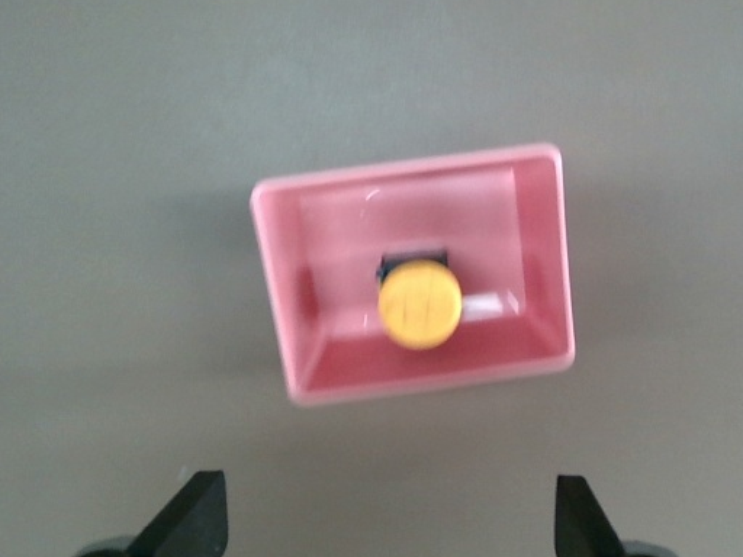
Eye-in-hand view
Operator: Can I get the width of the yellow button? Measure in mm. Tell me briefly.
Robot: That'd be about 37 mm.
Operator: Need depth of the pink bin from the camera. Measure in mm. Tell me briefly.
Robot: It's about 329 mm away.
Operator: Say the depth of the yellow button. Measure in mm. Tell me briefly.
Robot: 257 mm from the camera.
